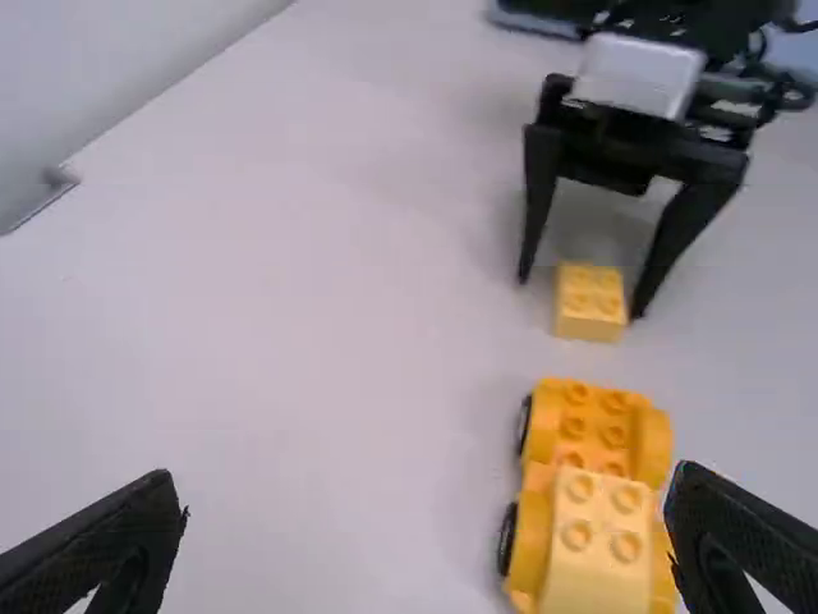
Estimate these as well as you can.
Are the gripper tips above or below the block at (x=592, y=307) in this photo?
below
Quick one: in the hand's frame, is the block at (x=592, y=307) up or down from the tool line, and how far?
down: 0.036 m
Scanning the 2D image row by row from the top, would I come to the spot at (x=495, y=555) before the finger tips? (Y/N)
N
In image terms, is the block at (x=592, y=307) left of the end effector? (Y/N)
N
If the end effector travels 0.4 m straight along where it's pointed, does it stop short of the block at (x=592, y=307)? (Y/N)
N
